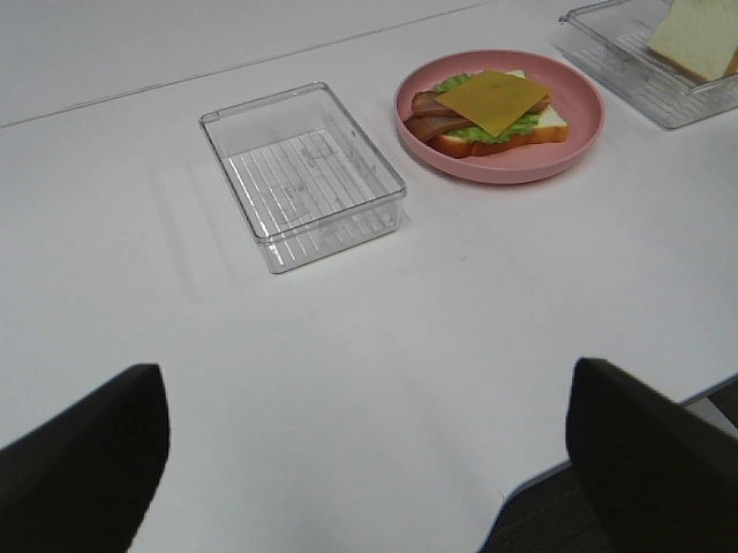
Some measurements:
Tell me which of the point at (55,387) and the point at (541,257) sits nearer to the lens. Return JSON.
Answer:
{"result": "point at (55,387)"}
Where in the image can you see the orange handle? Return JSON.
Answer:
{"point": null}
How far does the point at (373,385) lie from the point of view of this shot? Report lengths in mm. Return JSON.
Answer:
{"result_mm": 405}
